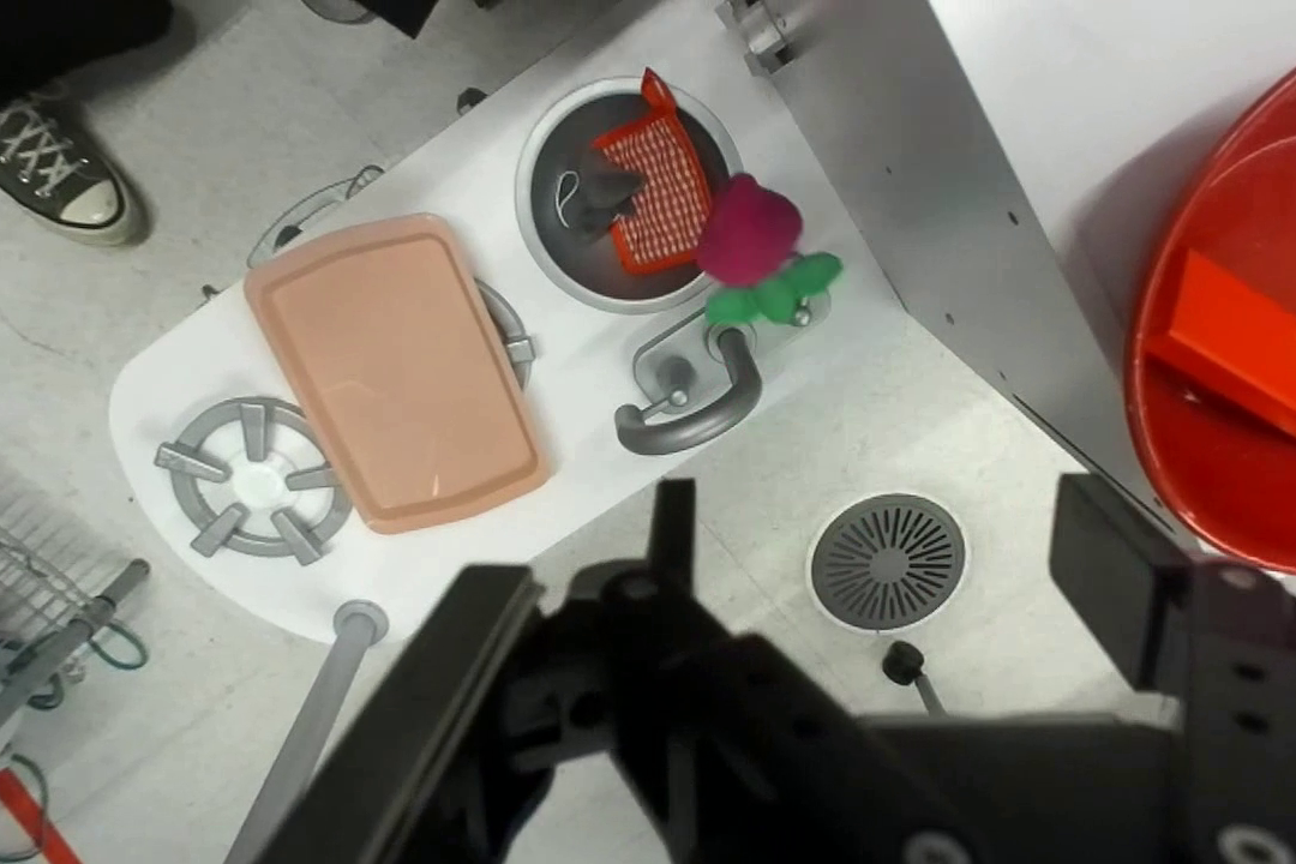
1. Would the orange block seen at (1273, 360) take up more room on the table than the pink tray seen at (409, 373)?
no
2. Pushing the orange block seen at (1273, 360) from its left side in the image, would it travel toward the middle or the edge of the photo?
the edge
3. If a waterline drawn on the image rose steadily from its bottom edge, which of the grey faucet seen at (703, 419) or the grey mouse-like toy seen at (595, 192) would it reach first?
the grey faucet
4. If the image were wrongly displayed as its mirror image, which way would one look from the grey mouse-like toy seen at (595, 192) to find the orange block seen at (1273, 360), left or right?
left
